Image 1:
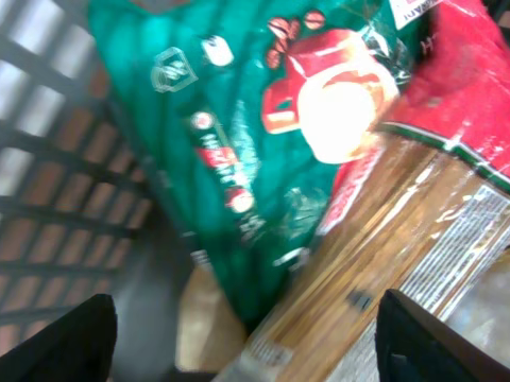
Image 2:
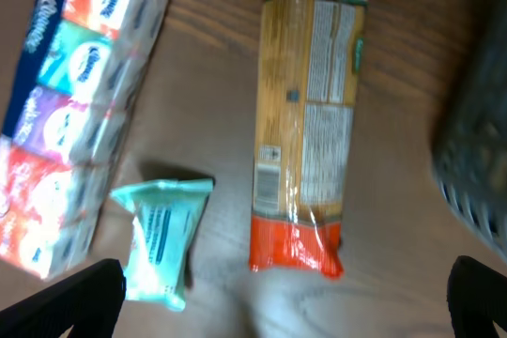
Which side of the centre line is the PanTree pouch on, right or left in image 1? Right
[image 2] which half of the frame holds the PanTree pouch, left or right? Left
